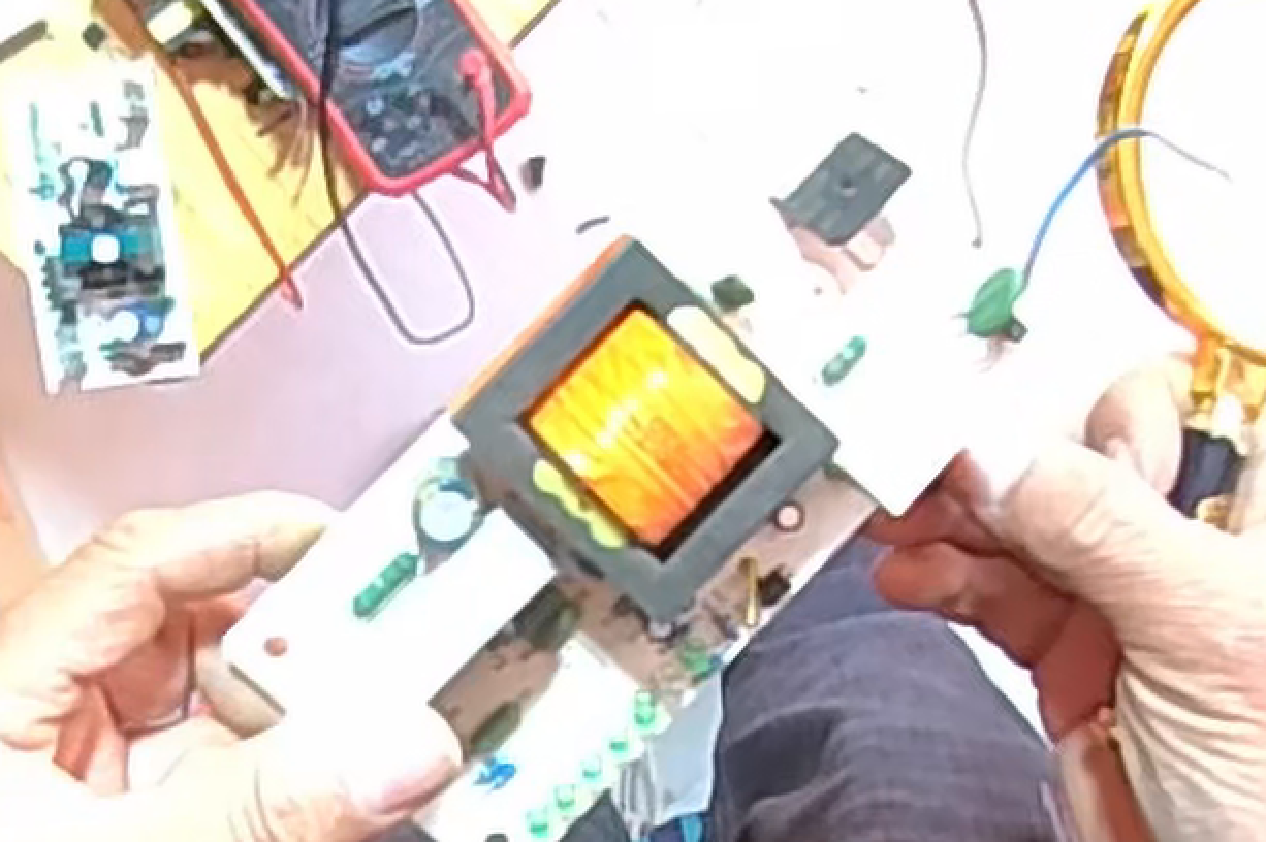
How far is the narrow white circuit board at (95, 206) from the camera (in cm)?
74.1
